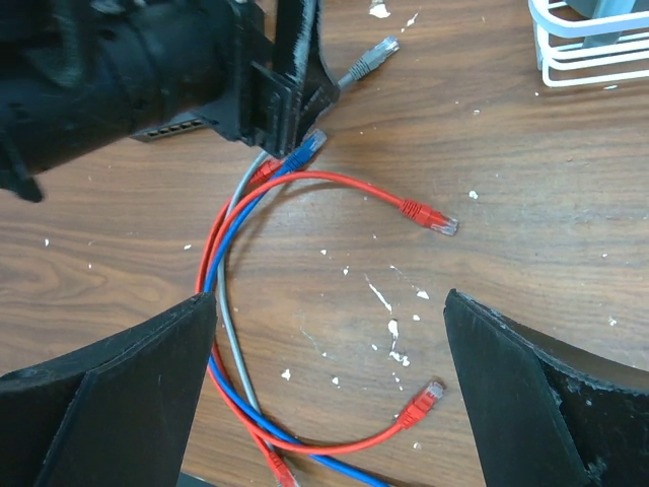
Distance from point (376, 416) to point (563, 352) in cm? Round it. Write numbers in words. Twenty-six centimetres.
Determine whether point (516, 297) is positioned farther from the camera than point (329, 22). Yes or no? No.
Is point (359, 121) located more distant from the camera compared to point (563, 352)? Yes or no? Yes.
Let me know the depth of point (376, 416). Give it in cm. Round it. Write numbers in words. Thirty-two centimetres.
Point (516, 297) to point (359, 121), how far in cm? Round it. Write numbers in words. Eighteen centimetres.
